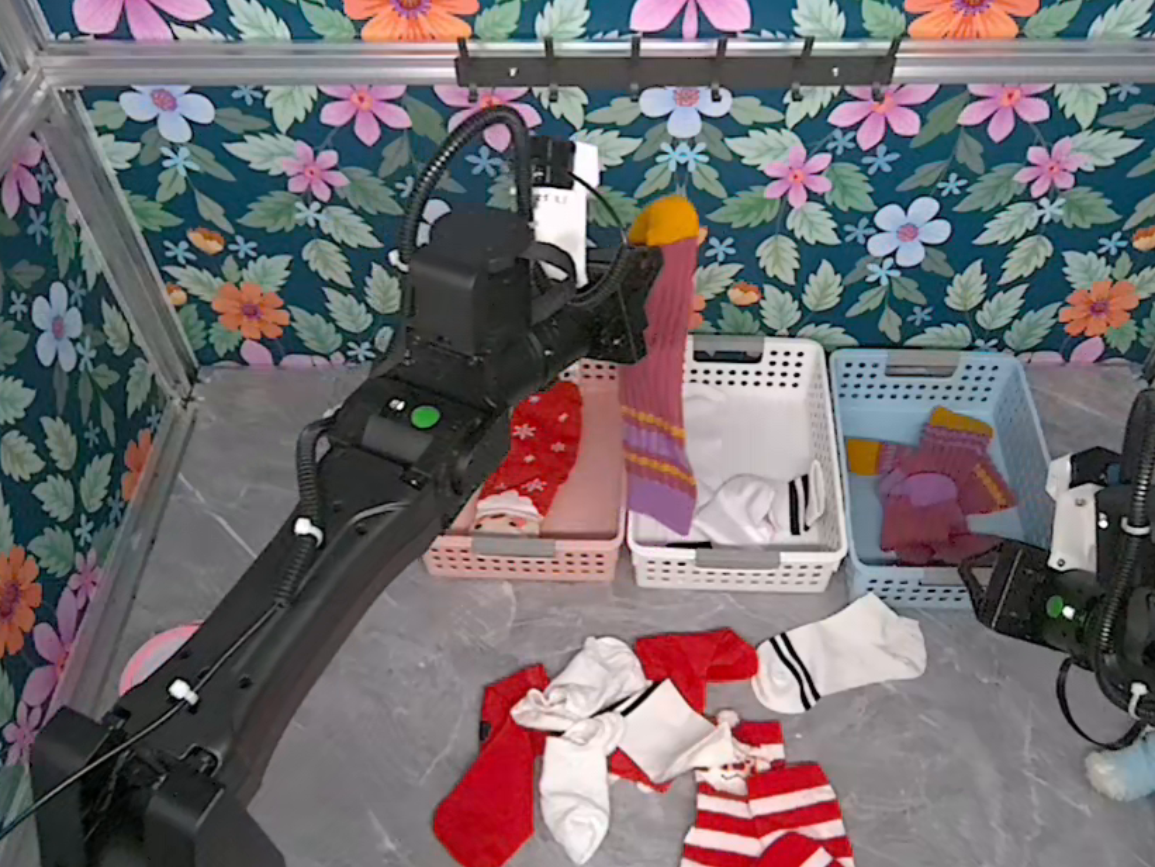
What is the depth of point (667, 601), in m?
1.02
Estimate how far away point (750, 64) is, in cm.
94.4
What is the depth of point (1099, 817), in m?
0.89
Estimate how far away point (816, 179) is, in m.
1.07
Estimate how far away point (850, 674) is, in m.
0.97
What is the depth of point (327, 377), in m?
1.22
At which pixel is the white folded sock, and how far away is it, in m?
(867, 642), 0.991 m
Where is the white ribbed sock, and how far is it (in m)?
(601, 707), 0.922 m
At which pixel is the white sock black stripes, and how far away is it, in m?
(805, 493), 1.077 m
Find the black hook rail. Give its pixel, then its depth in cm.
(718, 69), 93.1 cm
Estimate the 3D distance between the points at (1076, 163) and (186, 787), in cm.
100.5
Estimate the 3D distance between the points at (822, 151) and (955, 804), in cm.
63.7
